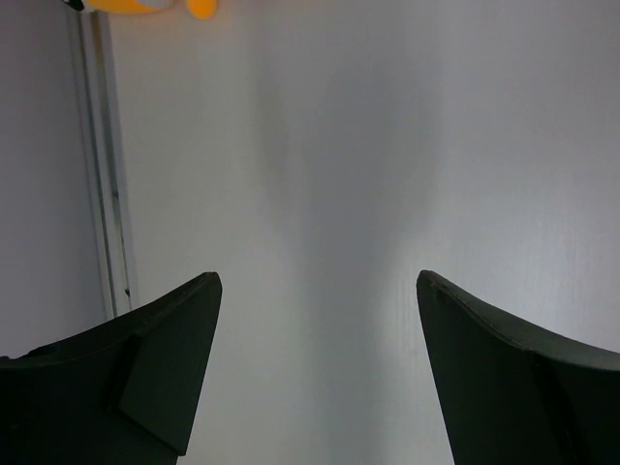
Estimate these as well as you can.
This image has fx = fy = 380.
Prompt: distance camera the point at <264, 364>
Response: The depth is 36.4 centimetres.

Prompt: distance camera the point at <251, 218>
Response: The depth is 34.1 centimetres.

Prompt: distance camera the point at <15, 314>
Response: The depth is 32.8 centimetres.

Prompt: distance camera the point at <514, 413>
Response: The depth is 7.4 centimetres.

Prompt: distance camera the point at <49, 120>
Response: The depth is 35.6 centimetres.

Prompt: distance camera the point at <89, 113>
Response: The depth is 35.6 centimetres.

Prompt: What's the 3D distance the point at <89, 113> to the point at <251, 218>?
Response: They're about 18.7 centimetres apart.

